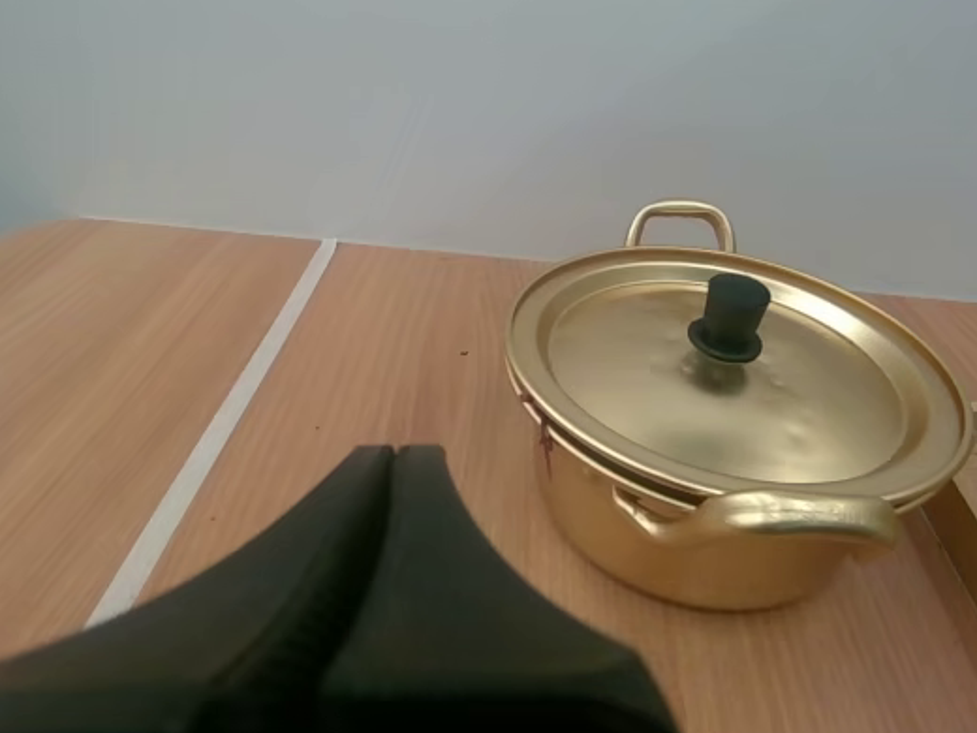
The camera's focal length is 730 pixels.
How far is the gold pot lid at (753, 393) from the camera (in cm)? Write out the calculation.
Real size ≈ 16.7 cm
Edge pixels: (553, 269), (918, 495)
Size in pixels = √((918 - 553)² + (495 - 269)²) = 429 px
Distance = focal length × real size / size in pixels = 730 × 16.7 / 429 = 28.4 cm
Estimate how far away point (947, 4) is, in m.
0.39
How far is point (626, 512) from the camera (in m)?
0.24
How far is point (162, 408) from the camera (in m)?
0.35
